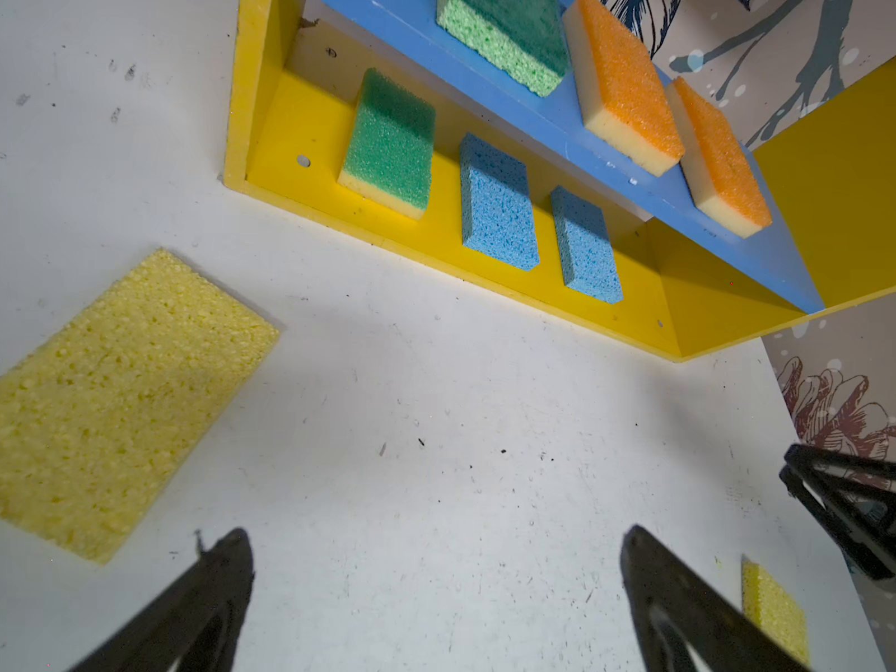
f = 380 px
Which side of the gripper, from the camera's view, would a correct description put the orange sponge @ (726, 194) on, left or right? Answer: right
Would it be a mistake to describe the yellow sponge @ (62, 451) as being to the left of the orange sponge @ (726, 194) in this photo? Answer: no
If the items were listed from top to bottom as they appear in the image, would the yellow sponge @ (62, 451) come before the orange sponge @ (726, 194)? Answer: no
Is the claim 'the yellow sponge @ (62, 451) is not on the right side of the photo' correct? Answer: yes
